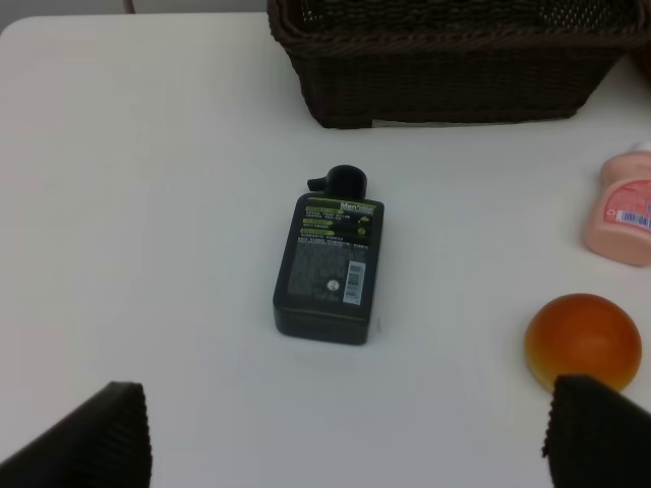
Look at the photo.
<question>Need depth of the spot at x=216, y=459 from the camera. Answer in centimeters. A rough figure will do. Number only.</question>
<answer>35</answer>
<question>The spot at x=216, y=459 from the spot at x=573, y=269, distance, in centimeters? A rough figure will do. Number only.</question>
<answer>27</answer>
<question>Taking depth into account, what's the distance between the spot at x=484, y=83 and the spot at x=192, y=428, in centimeters? A rough figure will do. Number only.</question>
<answer>33</answer>
<question>Find the distance between the spot at x=44, y=421 and the camera. Answer in centimeters. A rough figure will do. Number only.</question>
<answer>36</answer>
<question>Which is farther from the spot the photo was taken from, the spot at x=484, y=83 or the spot at x=407, y=314?</question>
<answer>spot at x=484, y=83</answer>
